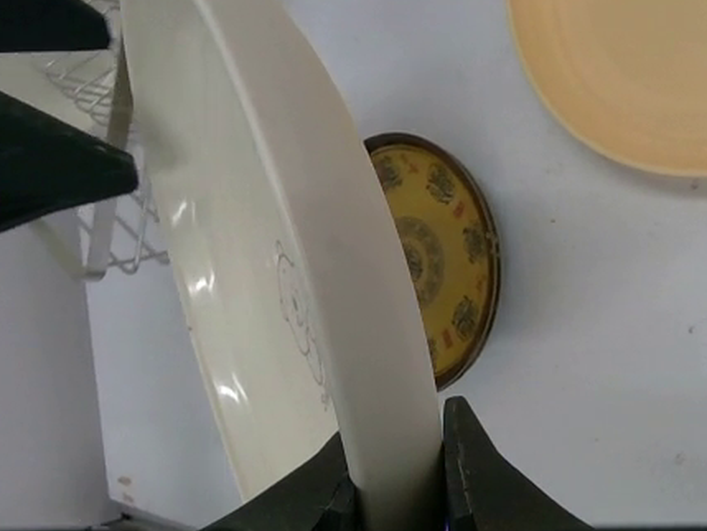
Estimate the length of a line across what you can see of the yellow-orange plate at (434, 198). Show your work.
Real size ≈ 12.2 cm
Opposite edges: (416, 138), (479, 351)
Size in the image = sqrt((479 - 416)^2 + (351 - 138)^2) = 222 px
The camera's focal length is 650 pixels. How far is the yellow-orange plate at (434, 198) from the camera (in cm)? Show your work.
Distance = focal length * real size / size in the image = 650 * 12.2 / 222 = 35.7 cm
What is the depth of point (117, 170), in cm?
20.9
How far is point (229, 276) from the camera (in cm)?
24.6
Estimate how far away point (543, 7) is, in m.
0.297
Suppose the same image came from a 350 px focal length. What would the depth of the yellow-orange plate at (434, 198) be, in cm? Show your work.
Distance = focal length * real size / size in the image = 350 * 12.2 / 222 = 19.2 cm
